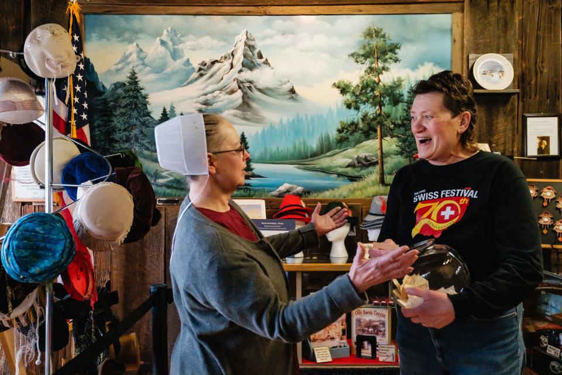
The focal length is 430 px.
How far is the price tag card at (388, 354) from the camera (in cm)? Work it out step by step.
Endpoints: (377, 353), (395, 353)
True span ≈ 12.1 cm
Apparent span = 395 − 377 = 18 px
Depth = focal length × true span / apparent span = 430 × 12.1 / 18 = 289.1 cm
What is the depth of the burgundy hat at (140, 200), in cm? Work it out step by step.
Endpoints: (128, 166), (138, 241)
True span ≈ 38.1 cm
Apparent span = √((138 − 128)² + (241 − 166)²) = 76 px
Depth = focal length × true span / apparent span = 430 × 38.1 / 76 = 215.6 cm
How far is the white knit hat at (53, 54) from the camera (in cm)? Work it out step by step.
Endpoints: (51, 23), (51, 79)
True span ≈ 21.1 cm
Apparent span = 79 − 23 = 56 px
Depth = focal length × true span / apparent span = 430 × 21.1 / 56 = 162.0 cm
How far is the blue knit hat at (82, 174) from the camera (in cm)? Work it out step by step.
Endpoints: (63, 189), (104, 158)
True span ≈ 21.7 cm
Apparent span = √((104 − 63)² + (189 − 158)²) = 51 px
Depth = focal length × true span / apparent span = 430 × 21.7 / 51 = 183.0 cm
